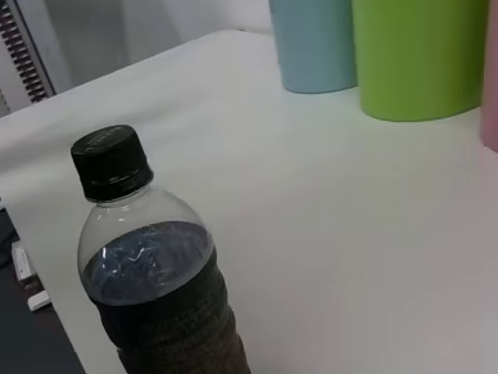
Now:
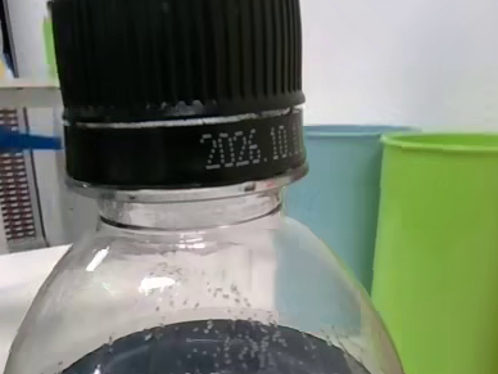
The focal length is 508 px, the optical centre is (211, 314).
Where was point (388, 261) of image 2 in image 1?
[358, 6]
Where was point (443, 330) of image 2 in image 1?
[407, 54]
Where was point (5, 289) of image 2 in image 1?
[52, 126]
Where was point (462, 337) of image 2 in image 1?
[422, 56]
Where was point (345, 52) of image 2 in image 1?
out of view
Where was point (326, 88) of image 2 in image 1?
out of view
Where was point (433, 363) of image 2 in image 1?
[403, 85]
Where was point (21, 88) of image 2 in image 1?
out of view
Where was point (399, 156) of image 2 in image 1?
out of view
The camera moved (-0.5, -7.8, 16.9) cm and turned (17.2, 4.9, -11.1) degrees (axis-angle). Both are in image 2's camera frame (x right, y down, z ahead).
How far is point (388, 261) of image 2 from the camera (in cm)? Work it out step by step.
In image 1: (358, 6)
Lens distortion: too large to triangulate
Depth by eye: about 45.1 cm
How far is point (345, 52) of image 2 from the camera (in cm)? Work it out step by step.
In image 1: out of view, so can't triangulate
Depth by eye: about 67.1 cm
